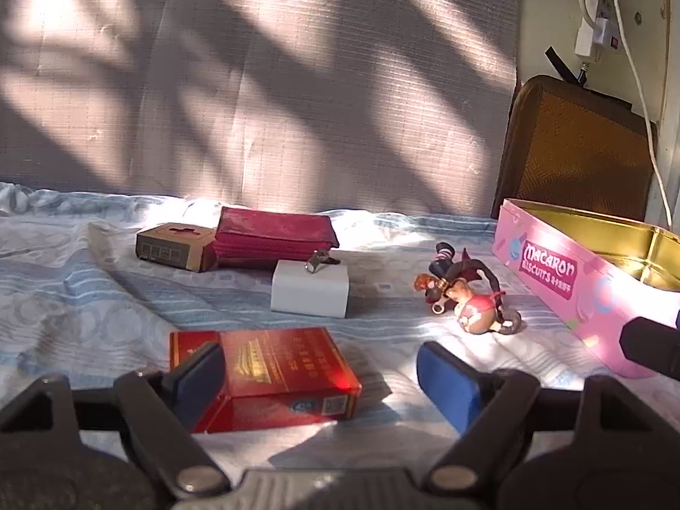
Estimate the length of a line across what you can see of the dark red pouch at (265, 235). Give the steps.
True span ≈ 9.6 cm
Endpoints: (215, 235), (335, 235)
Span in pixels = 335 − 215 = 120 px
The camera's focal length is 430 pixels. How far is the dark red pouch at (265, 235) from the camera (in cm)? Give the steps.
Depth = focal length × true span ÷ span in pixels = 430 × 9.6 ÷ 120 = 34.4 cm
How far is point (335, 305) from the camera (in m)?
0.30
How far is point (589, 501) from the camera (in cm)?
4.7
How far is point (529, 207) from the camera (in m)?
0.52
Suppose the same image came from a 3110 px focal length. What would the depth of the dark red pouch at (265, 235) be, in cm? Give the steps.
Depth = focal length × true span ÷ span in pixels = 3110 × 9.6 ÷ 120 = 248.8 cm
